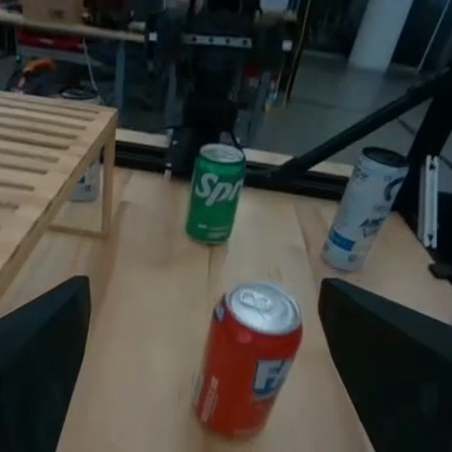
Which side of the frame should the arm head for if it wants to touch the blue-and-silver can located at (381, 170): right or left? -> Right
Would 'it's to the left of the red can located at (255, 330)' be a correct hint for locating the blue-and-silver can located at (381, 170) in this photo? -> No
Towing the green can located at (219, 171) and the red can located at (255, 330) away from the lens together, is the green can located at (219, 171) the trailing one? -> No
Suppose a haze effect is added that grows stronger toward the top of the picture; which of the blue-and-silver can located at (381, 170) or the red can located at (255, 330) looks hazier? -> The blue-and-silver can
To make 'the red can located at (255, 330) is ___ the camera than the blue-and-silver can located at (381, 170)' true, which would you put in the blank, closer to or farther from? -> Closer to
